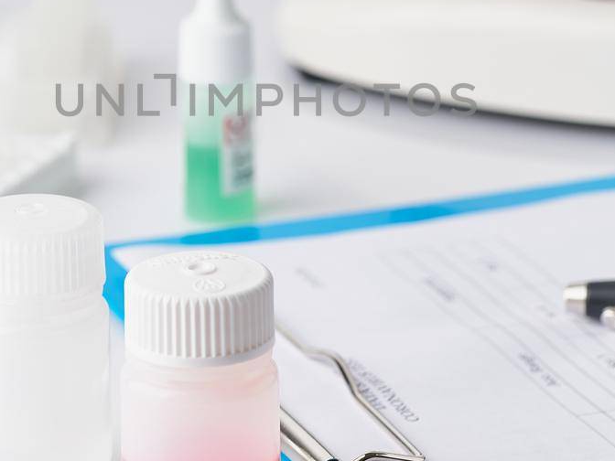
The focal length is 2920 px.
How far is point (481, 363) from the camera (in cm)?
67.6
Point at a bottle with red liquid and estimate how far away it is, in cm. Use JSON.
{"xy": [200, 412], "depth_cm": 59.4}
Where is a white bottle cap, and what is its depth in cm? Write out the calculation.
Pixel: (199, 309)
Opposite edges: (125, 312), (272, 306)
Size in pixels = sqrt((272 - 125)**2 + (312 - 306)**2) = 147 px
Actual size ~ 3.0 cm
Depth = focal length * actual size / size in pixels = 2920 * 3.0 / 147 = 59.6 cm
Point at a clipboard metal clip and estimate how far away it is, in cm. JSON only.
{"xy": [321, 455], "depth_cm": 63.0}
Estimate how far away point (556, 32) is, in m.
0.833
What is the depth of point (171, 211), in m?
0.792
